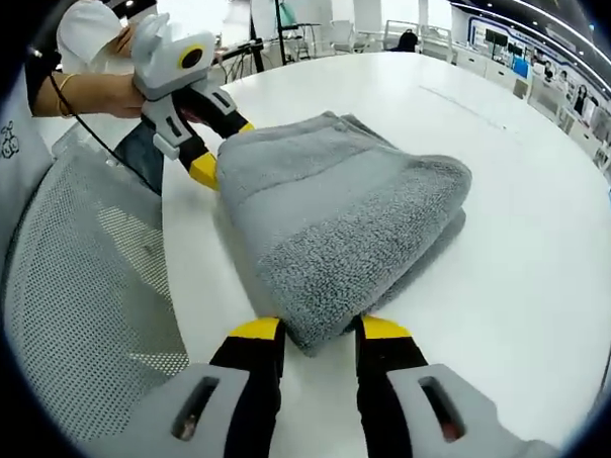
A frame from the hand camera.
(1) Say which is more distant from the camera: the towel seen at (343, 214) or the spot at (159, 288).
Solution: spot at (159, 288)
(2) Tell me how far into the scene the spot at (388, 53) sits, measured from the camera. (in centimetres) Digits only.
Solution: 67.5
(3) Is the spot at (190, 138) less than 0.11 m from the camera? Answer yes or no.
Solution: no
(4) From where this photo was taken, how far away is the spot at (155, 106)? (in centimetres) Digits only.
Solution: 14.5
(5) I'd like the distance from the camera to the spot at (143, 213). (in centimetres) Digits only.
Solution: 20.6
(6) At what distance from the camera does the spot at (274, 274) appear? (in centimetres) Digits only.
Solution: 12.0
